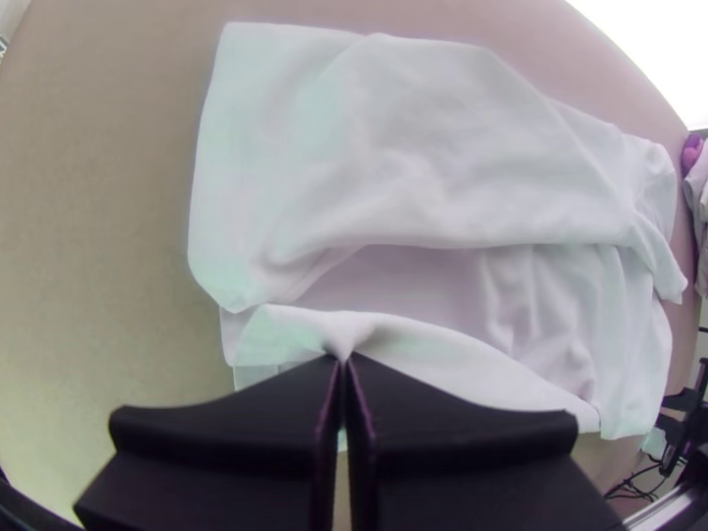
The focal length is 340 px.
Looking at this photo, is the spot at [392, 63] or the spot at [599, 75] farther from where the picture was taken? the spot at [599, 75]
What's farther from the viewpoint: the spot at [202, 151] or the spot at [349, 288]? the spot at [349, 288]
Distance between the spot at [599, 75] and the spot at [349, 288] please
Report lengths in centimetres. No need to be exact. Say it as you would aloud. forty-two centimetres
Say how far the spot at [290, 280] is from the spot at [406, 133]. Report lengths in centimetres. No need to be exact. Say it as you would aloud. ten centimetres
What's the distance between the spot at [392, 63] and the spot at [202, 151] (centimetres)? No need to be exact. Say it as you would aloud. twelve centimetres
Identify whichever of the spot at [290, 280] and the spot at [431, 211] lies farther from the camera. the spot at [431, 211]
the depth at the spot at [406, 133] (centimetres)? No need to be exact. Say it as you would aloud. eighteen centimetres
